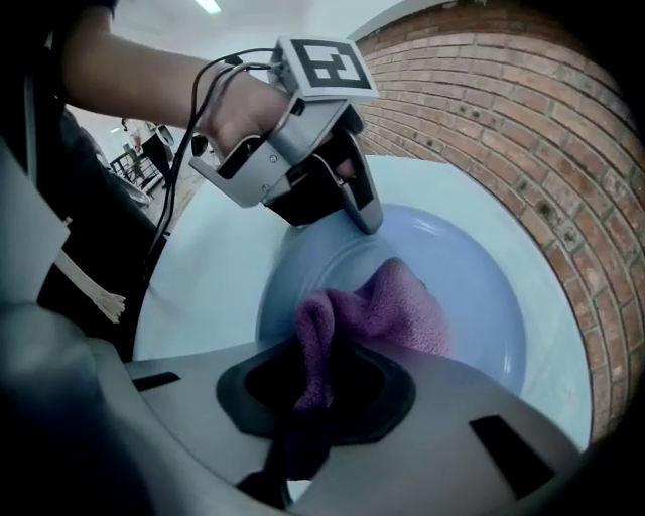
**how much behind the spot at pixel x=326, y=277 is the spot at pixel x=189, y=240**
34 mm

**how much behind the spot at pixel x=298, y=155 is the spot at pixel x=221, y=319**
36 mm

**Distance from the spot at pixel x=326, y=277 to the spot at pixel x=359, y=262?**
39 mm

**Estimate how far from the lens the spot at pixel x=406, y=252 is.**
161 mm

**What's the distance to the spot at pixel x=252, y=268 from the camera position?**
152 mm

